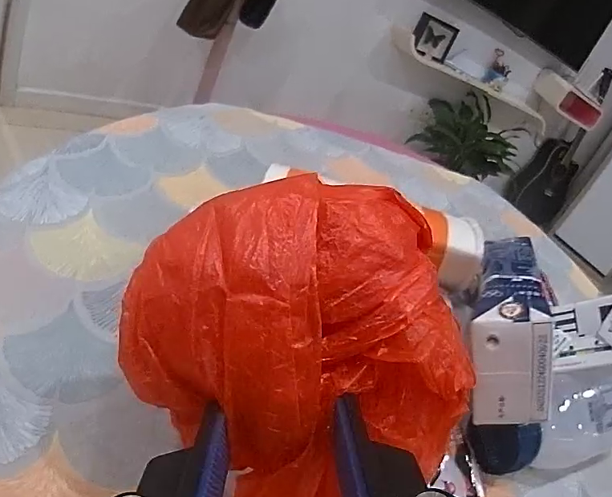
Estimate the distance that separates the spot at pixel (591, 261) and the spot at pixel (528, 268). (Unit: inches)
111 inches
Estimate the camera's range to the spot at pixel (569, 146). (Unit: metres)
2.47 metres
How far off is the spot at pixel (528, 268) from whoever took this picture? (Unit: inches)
10 inches
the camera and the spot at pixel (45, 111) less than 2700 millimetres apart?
yes
